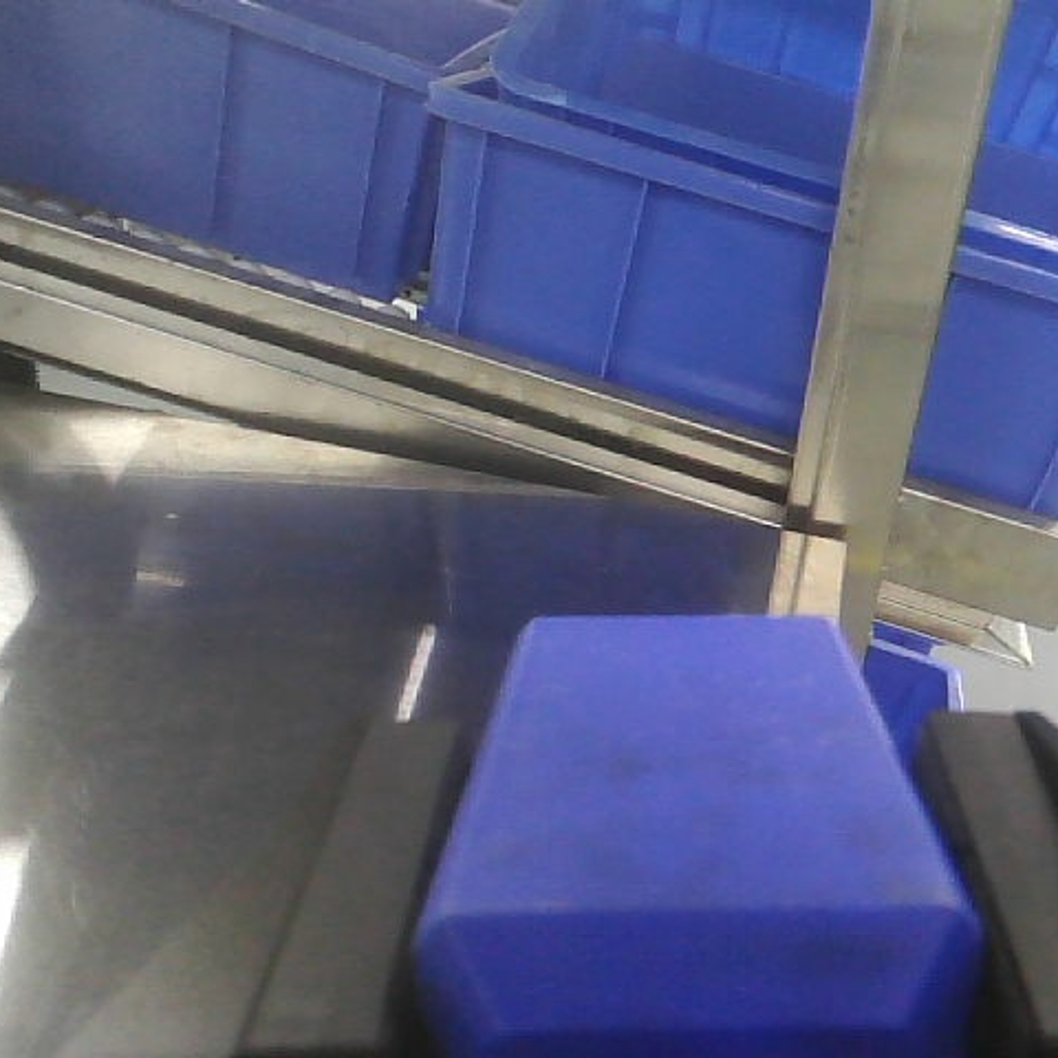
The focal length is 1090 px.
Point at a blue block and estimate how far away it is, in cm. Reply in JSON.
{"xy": [695, 865], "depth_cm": 8.2}
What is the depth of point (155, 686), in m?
0.449
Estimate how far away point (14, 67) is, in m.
0.700
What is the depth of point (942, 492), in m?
0.672
